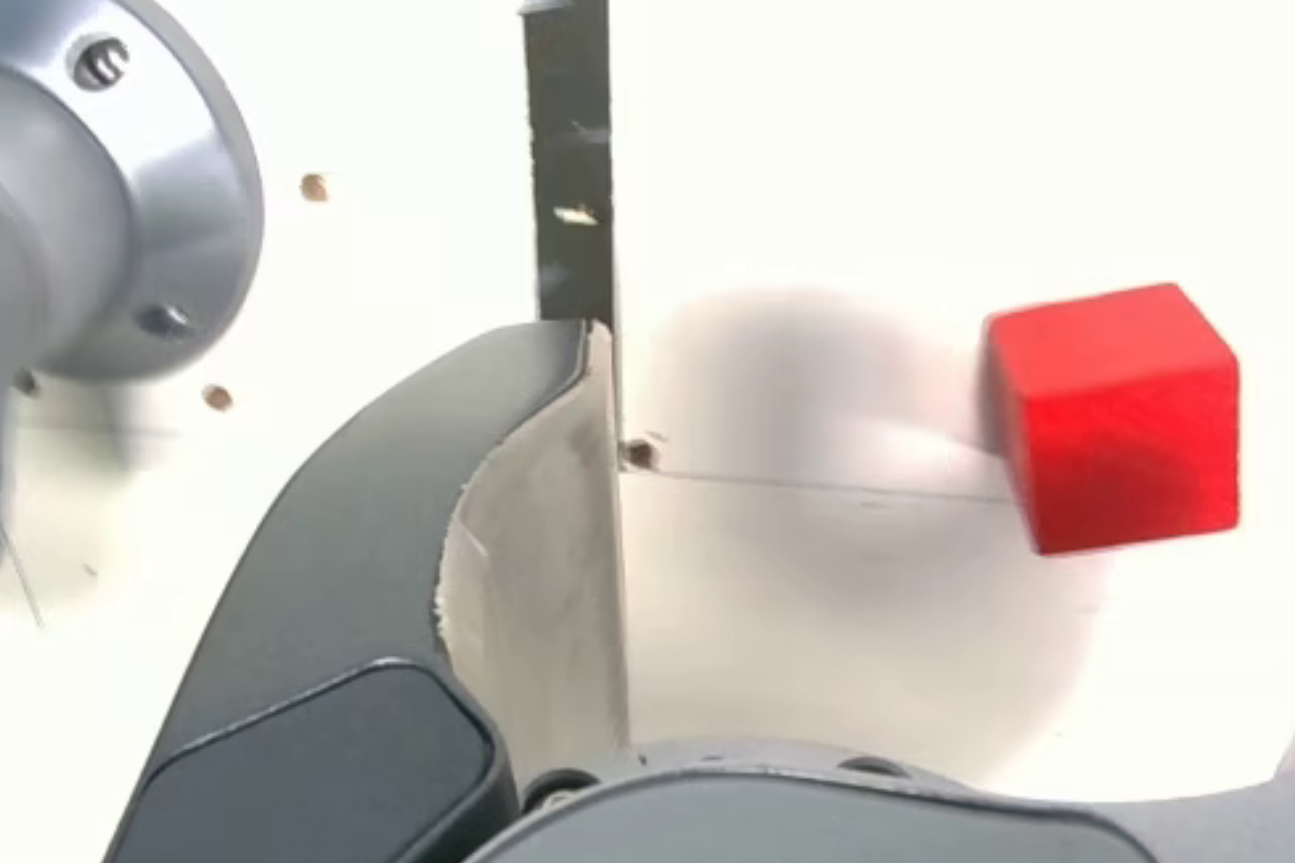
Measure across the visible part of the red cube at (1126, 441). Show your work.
Physical size ≈ 5.2 cm
Opposite edges: (1103, 297), (1143, 540)
Size in pixels = sqrt((1143 - 1103)^2 + (540 - 297)^2) = 246 px
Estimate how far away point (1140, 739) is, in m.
0.292
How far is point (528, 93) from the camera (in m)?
0.226
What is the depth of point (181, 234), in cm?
24.1
